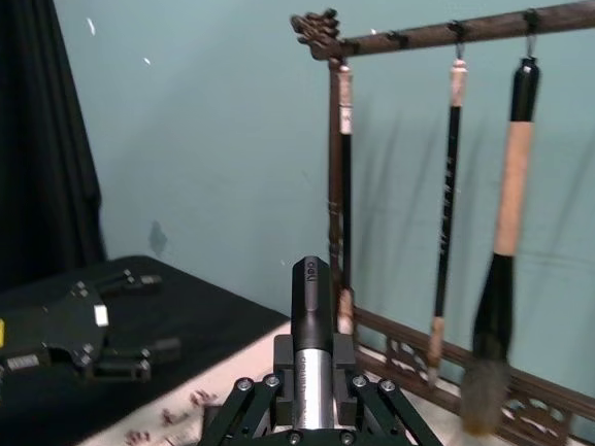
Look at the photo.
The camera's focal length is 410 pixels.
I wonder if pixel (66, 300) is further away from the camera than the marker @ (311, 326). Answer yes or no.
Yes.
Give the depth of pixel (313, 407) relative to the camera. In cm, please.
14.2 cm.
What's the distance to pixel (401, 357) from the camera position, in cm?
35.9 cm.
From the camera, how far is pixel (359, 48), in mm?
317 mm.
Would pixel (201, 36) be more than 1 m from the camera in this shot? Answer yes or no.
No.
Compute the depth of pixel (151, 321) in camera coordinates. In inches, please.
22.8 in.
